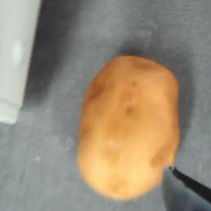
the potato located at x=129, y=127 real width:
6.3 cm
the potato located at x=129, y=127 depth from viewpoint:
22.6 cm
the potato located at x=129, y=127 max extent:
9.1 cm
